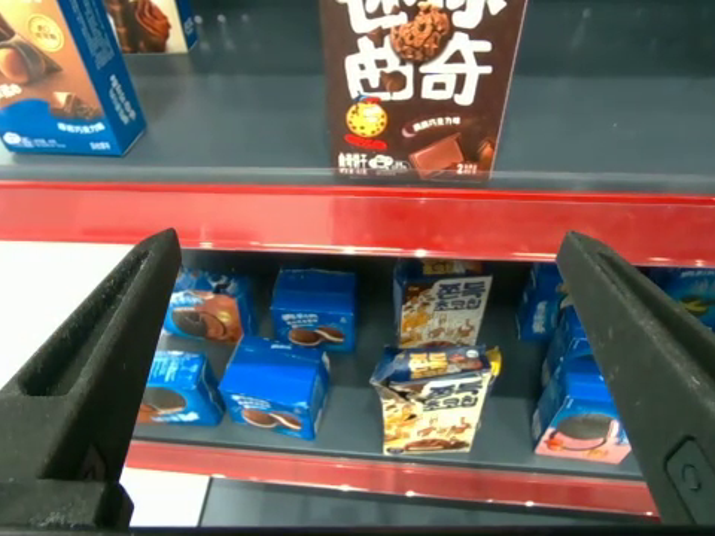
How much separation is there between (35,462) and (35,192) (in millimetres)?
286

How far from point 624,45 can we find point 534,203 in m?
0.214

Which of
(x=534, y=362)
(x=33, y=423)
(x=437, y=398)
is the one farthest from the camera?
(x=534, y=362)

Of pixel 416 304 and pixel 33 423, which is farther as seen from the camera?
pixel 416 304

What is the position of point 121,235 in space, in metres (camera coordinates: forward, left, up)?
(0.303, 0.151, 0.021)

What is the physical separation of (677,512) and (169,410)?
559 millimetres

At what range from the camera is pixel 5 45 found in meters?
0.254

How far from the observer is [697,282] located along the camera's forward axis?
0.607 metres

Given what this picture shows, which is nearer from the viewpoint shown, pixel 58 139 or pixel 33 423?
pixel 33 423

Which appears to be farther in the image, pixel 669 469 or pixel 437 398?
pixel 437 398

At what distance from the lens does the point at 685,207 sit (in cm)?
27.1

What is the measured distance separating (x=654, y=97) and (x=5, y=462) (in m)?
0.393

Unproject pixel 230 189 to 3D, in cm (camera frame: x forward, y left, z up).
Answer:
(28.2, 7.5, 4.6)

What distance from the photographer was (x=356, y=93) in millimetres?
245

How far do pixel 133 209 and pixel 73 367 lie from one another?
0.768ft

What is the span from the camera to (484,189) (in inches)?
10.73

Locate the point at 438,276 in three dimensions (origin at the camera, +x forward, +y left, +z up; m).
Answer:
(0.551, -0.090, -0.009)

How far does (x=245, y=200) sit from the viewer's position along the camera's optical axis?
0.932ft

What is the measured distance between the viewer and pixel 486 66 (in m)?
0.232

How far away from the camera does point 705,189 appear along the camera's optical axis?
0.272 m

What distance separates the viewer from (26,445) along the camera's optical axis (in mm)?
67

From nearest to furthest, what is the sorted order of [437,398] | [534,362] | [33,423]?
[33,423], [437,398], [534,362]

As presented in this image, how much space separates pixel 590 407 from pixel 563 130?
304 millimetres
